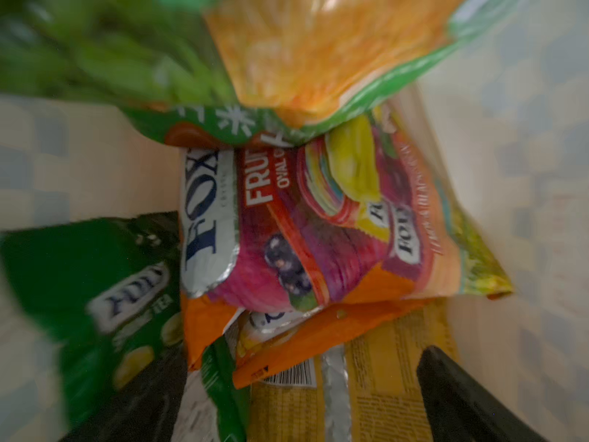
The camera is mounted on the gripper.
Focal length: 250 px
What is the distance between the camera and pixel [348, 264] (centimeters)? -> 9.0
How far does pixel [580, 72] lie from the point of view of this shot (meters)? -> 0.061
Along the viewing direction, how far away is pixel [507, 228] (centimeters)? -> 9.8
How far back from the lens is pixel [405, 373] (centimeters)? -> 13.3
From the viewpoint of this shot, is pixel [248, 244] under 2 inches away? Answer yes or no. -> No
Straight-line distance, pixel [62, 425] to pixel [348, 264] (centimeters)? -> 9.7
